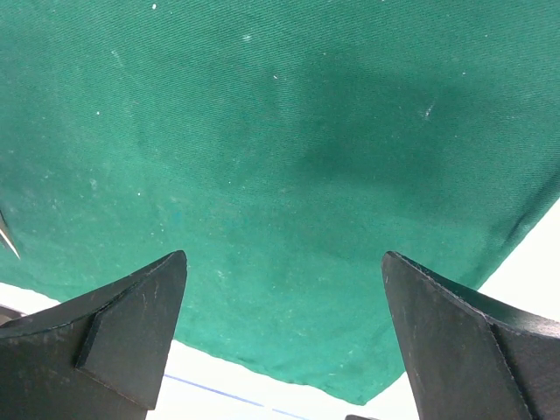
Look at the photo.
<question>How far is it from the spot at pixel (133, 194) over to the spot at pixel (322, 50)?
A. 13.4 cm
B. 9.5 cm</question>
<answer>A</answer>
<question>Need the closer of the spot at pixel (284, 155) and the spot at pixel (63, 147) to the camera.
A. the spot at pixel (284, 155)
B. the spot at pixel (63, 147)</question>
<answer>A</answer>
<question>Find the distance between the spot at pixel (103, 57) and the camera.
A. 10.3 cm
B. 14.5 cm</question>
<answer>B</answer>
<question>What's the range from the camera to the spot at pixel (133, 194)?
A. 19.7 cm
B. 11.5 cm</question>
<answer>A</answer>
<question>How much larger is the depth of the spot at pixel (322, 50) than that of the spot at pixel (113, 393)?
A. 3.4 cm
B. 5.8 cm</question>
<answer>A</answer>
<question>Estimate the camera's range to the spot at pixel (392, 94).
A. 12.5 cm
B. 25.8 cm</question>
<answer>A</answer>
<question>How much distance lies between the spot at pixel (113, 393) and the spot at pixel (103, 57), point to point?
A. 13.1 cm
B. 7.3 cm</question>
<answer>A</answer>
